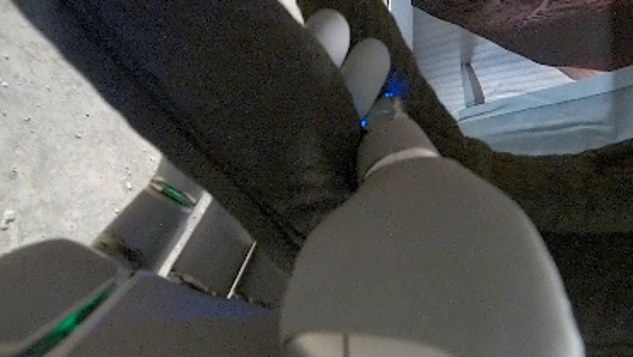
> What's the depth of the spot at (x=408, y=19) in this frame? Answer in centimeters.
59.5 centimeters
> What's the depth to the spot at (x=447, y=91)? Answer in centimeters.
58.0 centimeters
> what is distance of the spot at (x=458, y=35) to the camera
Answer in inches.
21.8 inches
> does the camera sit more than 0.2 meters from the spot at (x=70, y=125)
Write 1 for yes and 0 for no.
1
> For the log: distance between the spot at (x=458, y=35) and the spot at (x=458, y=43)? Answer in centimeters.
1.1 centimeters
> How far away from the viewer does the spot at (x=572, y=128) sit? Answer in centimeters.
49.6 centimeters
